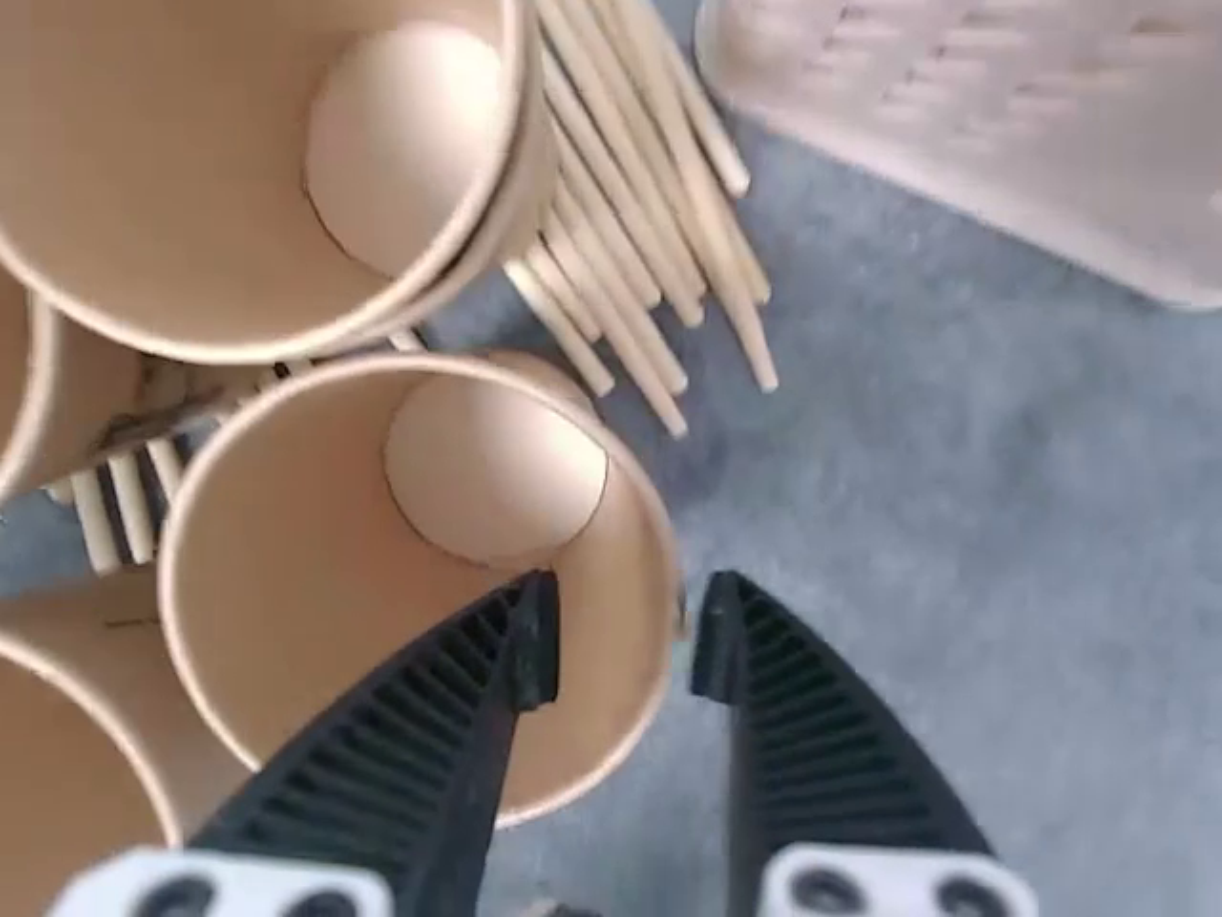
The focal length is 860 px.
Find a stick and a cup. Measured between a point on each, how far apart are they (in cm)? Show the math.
Stick: pixel (545, 306), depth ≈ 21.1 cm
Cup: pixel (384, 488), depth ≈ 21.3 cm
Gap across the image ≈ 6.0 cm
Depth gap = 21.3 - 21.1 = 0.2 cm
Distance = sqrt(gap across the image^2 + depth gap^2) = sqrt(6.0^2 + 0.2^2) = 6.0 cm
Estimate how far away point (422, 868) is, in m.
0.079
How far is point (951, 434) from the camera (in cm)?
21.5
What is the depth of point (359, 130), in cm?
20.6
